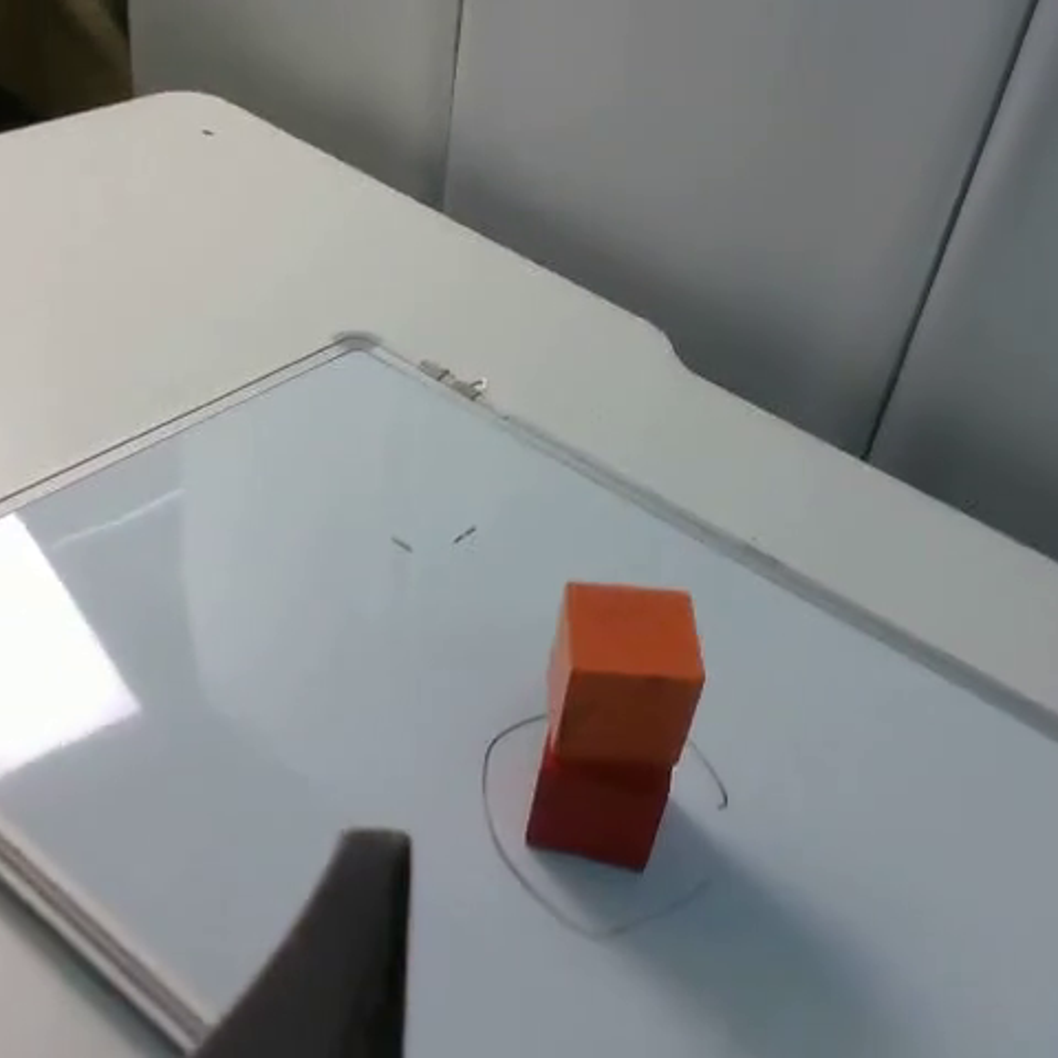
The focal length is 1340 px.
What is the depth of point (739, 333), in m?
0.903
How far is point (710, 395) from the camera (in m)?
0.835
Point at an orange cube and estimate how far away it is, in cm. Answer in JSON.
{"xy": [629, 662], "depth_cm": 47.6}
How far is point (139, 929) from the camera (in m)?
0.494
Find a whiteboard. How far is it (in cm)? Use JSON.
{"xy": [252, 638], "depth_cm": 61.4}
